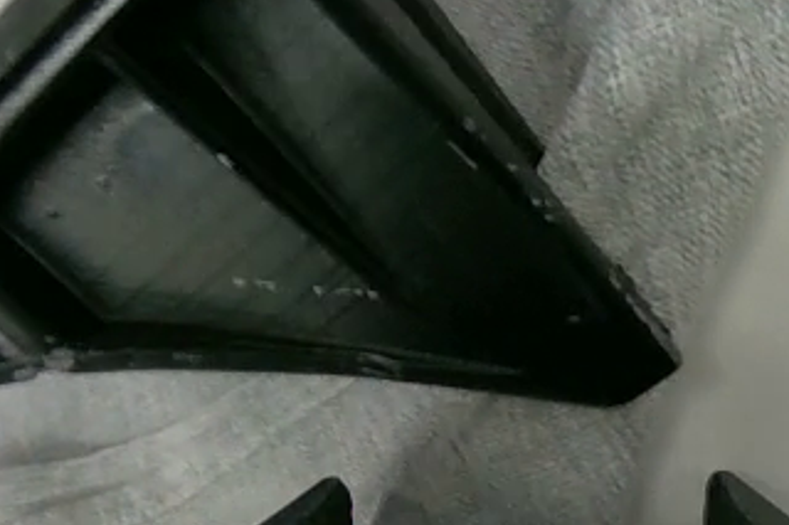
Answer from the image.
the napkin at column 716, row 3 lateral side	right
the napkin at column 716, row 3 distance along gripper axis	2 inches
